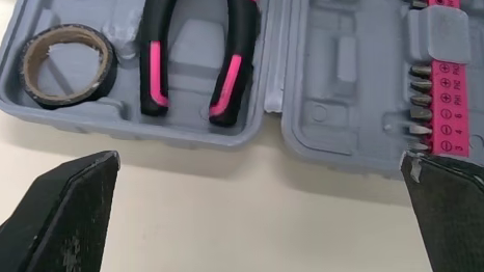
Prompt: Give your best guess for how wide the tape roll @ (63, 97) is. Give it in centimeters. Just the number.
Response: 4.2

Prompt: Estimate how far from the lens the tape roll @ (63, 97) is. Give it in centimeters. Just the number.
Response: 17.6

